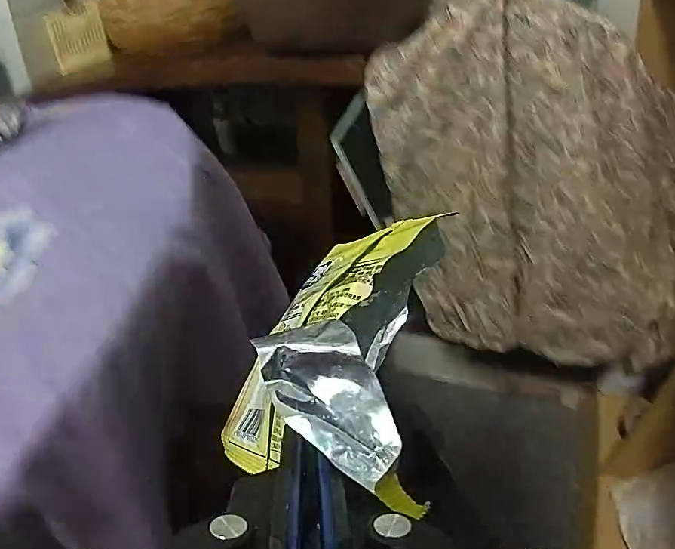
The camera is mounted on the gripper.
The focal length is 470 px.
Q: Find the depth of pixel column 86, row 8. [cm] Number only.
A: 79.3
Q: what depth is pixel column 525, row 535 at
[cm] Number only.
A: 70.3
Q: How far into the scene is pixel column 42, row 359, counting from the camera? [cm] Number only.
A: 18.9
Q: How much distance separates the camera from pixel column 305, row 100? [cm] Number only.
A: 66.1
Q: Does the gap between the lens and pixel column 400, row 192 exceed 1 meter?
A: nope
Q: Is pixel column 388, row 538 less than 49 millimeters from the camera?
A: nope
